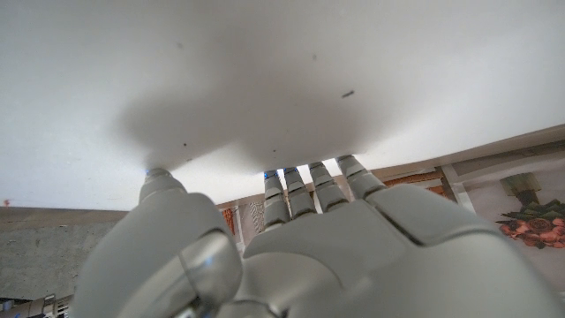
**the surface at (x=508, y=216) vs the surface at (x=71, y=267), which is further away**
The surface at (x=71, y=267)

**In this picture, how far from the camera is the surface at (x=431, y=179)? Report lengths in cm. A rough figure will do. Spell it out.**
Forty-five centimetres

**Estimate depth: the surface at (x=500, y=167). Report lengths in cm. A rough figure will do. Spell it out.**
Thirty-eight centimetres

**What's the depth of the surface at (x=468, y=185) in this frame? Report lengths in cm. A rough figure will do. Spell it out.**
Forty centimetres

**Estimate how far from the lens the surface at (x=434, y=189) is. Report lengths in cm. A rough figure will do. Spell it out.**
Forty-four centimetres

